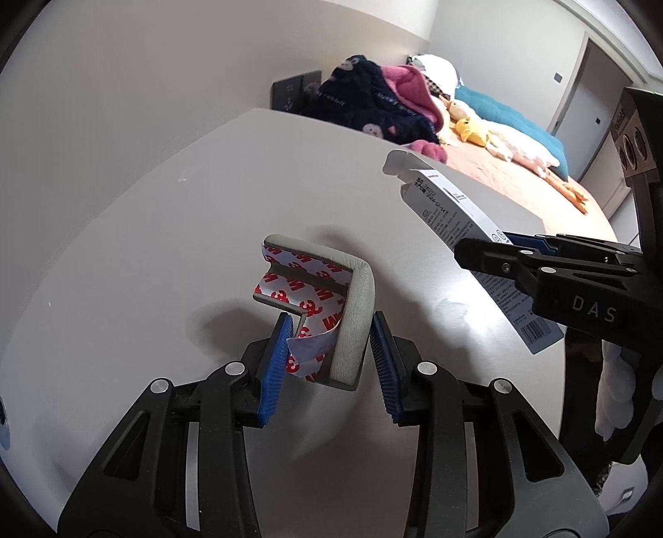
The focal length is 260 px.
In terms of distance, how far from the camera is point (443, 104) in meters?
1.221

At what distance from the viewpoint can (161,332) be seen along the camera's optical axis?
0.140 meters

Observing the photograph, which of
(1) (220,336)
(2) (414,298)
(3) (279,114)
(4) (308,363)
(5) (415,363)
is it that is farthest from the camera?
(3) (279,114)

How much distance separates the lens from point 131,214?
0.643 ft

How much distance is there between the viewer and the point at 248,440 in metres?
0.113

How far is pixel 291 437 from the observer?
118 mm

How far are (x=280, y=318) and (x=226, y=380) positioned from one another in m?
0.044

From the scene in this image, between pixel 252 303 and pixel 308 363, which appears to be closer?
pixel 308 363

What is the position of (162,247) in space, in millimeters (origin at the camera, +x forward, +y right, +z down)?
(180, -142, -13)

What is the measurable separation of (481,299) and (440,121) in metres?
0.426

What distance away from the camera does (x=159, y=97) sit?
19.2 cm

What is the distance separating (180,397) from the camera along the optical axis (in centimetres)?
6.4

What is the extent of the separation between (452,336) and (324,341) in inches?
4.58

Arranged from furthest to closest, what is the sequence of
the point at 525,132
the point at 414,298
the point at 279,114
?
the point at 525,132 > the point at 279,114 > the point at 414,298

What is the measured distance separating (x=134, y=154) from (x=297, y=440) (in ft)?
1.024

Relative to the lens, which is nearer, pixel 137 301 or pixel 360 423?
pixel 360 423

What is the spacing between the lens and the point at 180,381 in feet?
0.408

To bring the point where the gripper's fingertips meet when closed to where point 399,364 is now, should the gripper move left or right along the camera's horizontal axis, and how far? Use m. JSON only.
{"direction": "right", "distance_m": 0.023}

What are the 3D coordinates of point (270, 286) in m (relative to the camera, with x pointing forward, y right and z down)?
(0.127, -0.032, 0.012)

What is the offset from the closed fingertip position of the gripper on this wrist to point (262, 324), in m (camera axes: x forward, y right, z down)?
(0.026, -0.045, 0.004)

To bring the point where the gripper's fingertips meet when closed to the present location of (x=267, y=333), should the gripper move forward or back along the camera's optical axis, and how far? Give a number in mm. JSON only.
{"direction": "forward", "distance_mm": 23}

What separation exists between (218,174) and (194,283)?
0.447ft

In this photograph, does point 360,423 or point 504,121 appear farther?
point 504,121

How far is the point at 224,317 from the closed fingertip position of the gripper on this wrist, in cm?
7.5

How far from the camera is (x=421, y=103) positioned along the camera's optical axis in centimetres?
41.8

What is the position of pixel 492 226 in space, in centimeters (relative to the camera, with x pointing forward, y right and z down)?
(13.5, 9.9, -2.3)

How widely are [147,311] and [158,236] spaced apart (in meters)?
0.072
